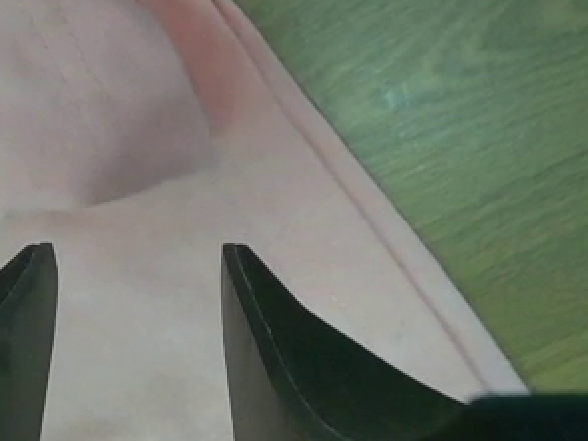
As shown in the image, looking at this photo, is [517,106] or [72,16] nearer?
[72,16]

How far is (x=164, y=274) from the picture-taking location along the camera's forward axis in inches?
8.15

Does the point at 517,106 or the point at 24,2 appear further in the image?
the point at 517,106

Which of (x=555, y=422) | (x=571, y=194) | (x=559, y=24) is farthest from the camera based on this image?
(x=571, y=194)

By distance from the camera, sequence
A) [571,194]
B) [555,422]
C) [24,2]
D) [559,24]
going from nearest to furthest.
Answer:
1. [555,422]
2. [24,2]
3. [559,24]
4. [571,194]

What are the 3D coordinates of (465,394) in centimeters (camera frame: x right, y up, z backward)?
(4.7, -4.8, -23.5)

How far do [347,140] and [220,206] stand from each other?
3.6 cm

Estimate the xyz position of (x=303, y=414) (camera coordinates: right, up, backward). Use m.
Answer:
(0.001, -0.018, -0.075)

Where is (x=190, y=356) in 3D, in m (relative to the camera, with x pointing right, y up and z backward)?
(-0.029, -0.037, -0.219)

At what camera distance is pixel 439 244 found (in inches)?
8.40

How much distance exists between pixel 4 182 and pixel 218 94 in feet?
0.192

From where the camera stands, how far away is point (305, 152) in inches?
7.78

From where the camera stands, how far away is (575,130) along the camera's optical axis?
20.5 centimetres

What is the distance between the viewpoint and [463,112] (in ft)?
0.651

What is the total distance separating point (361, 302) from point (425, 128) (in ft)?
0.166

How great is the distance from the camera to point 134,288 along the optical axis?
0.208 meters

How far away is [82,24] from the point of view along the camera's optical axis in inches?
6.91

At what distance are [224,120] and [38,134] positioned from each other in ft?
0.151

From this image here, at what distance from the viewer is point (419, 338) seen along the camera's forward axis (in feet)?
0.740

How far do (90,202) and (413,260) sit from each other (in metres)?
0.086

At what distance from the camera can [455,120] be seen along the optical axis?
0.199 metres

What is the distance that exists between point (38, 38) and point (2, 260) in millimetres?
61

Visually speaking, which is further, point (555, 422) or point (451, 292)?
point (451, 292)
